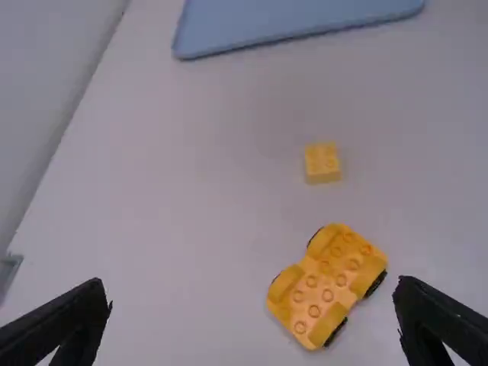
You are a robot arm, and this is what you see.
The estimate for the length of the yellow lego block at x=313, y=296 is 9 cm.
The yellow lego block at x=313, y=296 sits 22 cm from the camera.
